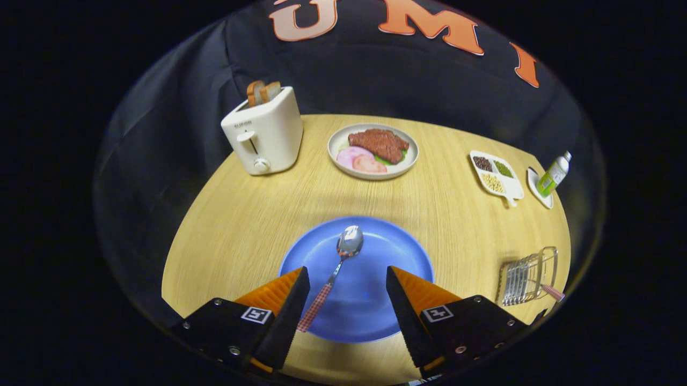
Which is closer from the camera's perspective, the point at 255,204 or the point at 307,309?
the point at 307,309

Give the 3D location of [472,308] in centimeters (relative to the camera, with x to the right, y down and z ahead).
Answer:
(6.5, 6.5, 5.5)

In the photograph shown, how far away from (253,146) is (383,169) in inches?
10.28

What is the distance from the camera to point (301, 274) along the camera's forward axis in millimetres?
133

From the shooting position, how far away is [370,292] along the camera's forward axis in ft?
0.672

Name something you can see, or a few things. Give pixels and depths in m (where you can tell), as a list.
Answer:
- small bottle [553,172]
- toaster [264,136]: 0.272 m
- worktop [236,225]: 0.284 m
- blue plate [375,252]: 0.240 m
- spoon [338,265]: 0.230 m
- wire cutlery holder [529,276]

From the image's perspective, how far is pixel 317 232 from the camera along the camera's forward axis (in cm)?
24.4

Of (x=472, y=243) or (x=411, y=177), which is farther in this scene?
(x=411, y=177)

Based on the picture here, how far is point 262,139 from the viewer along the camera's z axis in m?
0.274

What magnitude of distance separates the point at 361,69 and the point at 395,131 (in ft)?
0.982

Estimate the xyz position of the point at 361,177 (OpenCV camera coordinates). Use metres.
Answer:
(0.026, -0.050, 0.332)

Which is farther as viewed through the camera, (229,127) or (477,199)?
(477,199)

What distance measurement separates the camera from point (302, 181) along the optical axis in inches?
13.65

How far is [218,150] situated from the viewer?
0.669 metres

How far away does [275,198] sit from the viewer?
12.64 inches

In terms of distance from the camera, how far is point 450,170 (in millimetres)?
348

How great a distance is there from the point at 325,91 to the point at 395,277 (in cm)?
68.9

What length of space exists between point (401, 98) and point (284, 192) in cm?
51.4
